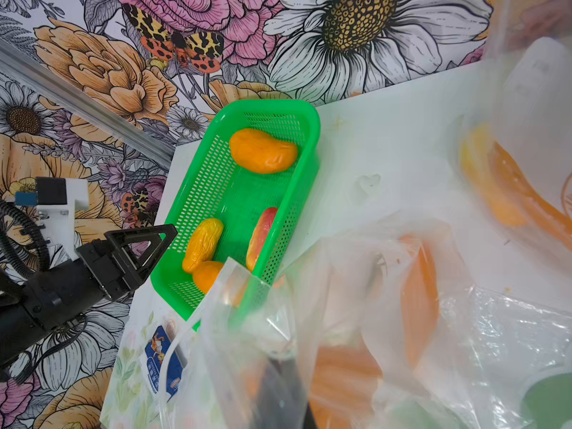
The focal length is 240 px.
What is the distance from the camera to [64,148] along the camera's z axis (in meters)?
0.547

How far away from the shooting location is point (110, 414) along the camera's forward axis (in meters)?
0.517

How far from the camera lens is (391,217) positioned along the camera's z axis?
0.356m

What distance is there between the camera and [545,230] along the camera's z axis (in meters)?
0.218

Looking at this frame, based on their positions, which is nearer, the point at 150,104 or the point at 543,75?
the point at 543,75

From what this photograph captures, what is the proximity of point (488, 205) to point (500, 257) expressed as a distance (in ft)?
0.195

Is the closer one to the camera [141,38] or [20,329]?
[20,329]

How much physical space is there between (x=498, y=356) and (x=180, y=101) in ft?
2.184

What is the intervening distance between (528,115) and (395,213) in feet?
0.597

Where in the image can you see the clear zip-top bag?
[370, 297]

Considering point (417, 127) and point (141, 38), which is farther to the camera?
point (141, 38)

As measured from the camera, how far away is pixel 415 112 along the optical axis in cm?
38.8

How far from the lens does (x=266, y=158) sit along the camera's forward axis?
445 millimetres

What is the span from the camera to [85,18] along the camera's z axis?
0.398 m

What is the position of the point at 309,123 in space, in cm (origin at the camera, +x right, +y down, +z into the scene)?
(3.4, -12.8, 37.0)

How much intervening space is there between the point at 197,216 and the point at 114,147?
0.348m

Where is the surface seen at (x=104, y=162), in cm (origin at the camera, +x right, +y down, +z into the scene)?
(-47.2, -12.6, 61.3)

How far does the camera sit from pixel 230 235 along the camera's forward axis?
1.632 ft
